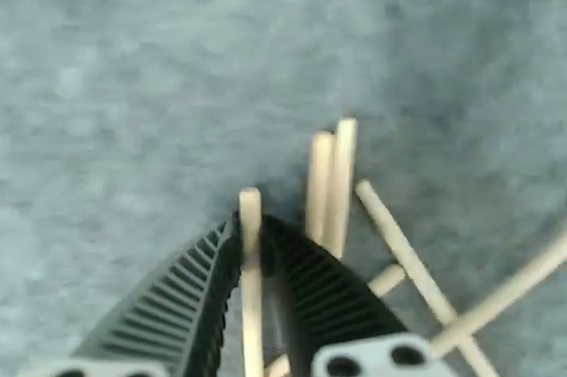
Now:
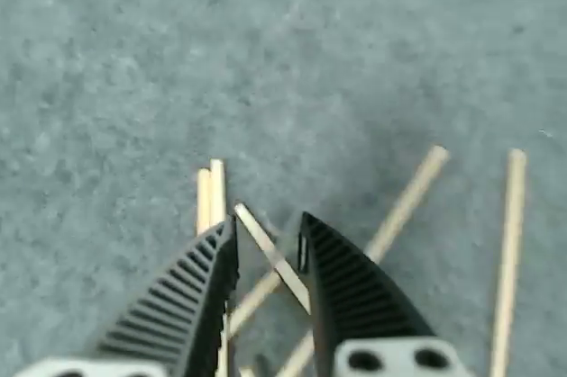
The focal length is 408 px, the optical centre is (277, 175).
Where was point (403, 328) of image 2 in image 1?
on the gripper
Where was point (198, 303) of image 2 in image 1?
on the gripper
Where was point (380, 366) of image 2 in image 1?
on the gripper
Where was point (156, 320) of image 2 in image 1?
on the gripper
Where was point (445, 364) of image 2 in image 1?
on the gripper
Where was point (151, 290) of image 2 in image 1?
on the gripper
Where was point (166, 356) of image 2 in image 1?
on the gripper
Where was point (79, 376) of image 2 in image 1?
on the gripper
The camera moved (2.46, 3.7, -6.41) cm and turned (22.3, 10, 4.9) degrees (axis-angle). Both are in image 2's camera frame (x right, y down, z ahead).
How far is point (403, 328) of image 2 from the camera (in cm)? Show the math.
In image 1: it moves with the camera, so can't triangulate
Depth by eye ≈ 8.5 cm
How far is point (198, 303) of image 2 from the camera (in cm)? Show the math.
In image 1: it moves with the camera, so can't triangulate
Depth by eye ≈ 9.3 cm
